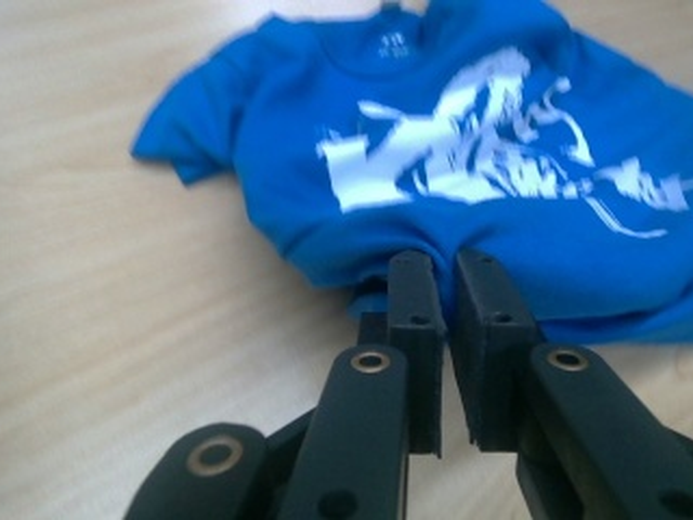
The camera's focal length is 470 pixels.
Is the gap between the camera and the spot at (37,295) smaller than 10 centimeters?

No.

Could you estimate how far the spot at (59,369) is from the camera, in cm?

17.9 centimeters.

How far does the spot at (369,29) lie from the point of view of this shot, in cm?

27.2 centimeters.

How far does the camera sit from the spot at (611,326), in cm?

17.3 centimeters.

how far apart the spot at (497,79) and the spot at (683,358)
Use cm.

16.4 centimeters.

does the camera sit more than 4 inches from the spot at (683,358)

Yes.

